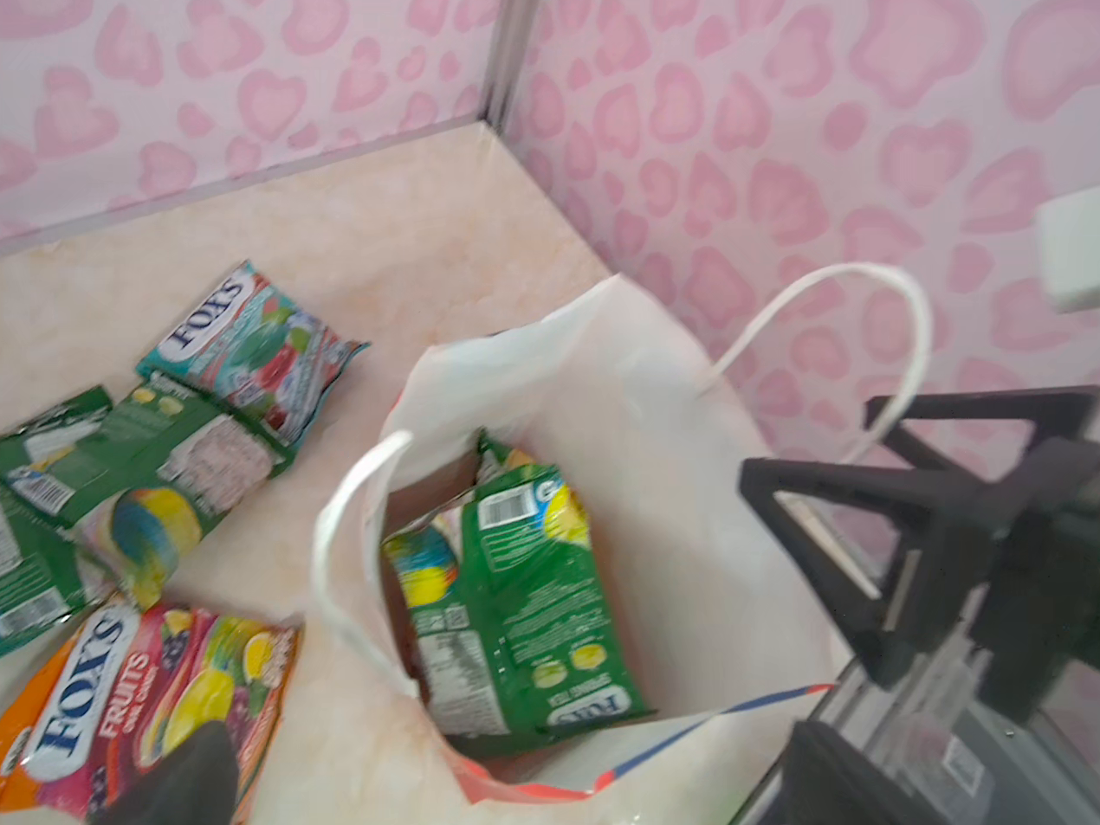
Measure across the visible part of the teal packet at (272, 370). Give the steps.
True size ≈ 13.7 cm
Edges: (189, 314), (321, 404)
Size in the image = √((321 − 189)² + (404 − 314)²) = 160 px
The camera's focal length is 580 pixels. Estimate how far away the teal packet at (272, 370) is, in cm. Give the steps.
Depth = focal length × true size / size in the image = 580 × 13.7 / 160 = 49.7 cm
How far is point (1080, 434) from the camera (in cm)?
21.5
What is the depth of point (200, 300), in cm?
53.7
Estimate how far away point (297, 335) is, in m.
0.50
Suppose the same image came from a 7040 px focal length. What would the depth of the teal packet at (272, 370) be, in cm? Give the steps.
Depth = focal length × true size / size in the image = 7040 × 13.7 / 160 = 602.8 cm
